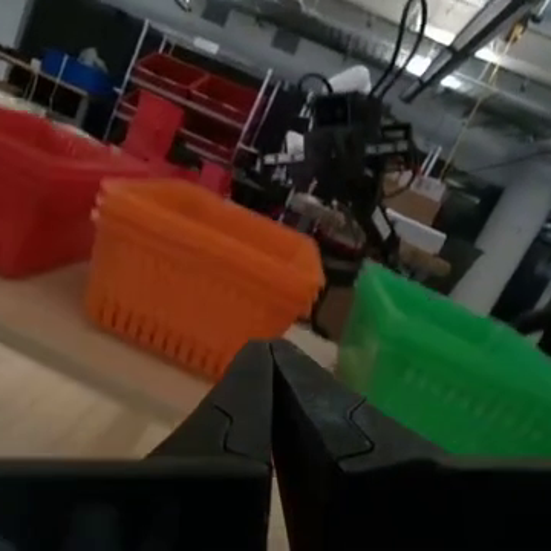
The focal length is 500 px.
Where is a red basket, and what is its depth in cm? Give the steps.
Location: (164, 71)
Endpoints: (138, 61), (193, 84)
Apparent size = sqrt((193 - 138)^2 + (84 - 61)^2) = 60 px
Physical size ≈ 61.0 cm
Depth = focal length * physical size / apparent size = 500 * 61.0 / 60 = 508.3 cm
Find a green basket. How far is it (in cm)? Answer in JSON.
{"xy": [446, 369], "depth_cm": 22.6}
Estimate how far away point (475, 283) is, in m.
5.361
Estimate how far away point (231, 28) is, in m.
4.937
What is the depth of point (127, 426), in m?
0.425
